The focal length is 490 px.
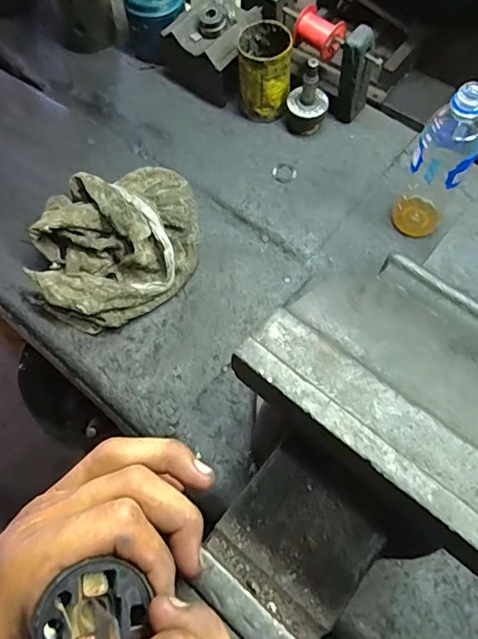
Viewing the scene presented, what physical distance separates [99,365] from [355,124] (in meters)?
0.512

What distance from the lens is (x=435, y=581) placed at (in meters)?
0.487

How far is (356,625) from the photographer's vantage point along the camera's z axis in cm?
46.9

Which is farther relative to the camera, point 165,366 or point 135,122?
point 135,122

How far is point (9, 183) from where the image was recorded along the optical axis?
69.9cm

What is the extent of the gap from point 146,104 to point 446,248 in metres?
0.513

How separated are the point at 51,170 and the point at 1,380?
0.954 metres

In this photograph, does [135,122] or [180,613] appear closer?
[180,613]

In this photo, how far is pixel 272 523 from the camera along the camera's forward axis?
362 millimetres

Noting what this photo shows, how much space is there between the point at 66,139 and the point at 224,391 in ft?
1.493

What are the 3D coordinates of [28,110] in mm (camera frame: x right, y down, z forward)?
(-339, -337, 755)

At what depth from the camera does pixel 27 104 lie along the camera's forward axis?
0.756 metres

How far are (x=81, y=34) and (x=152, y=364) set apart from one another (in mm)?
587

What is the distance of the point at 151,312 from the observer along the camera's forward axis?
600 mm

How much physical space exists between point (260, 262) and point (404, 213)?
209 mm

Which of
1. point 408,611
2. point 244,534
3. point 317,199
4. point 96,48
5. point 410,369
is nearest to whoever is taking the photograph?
point 410,369

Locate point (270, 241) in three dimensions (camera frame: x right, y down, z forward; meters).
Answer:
(0.042, -0.105, 0.649)

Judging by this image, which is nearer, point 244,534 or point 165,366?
point 244,534

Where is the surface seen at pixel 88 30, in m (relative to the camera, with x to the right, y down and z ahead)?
(-0.248, -0.478, 0.772)

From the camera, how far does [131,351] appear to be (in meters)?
0.583

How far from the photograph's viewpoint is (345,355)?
0.295 meters

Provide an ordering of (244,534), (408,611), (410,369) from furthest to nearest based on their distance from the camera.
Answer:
(408,611)
(244,534)
(410,369)

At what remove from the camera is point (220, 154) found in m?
0.701
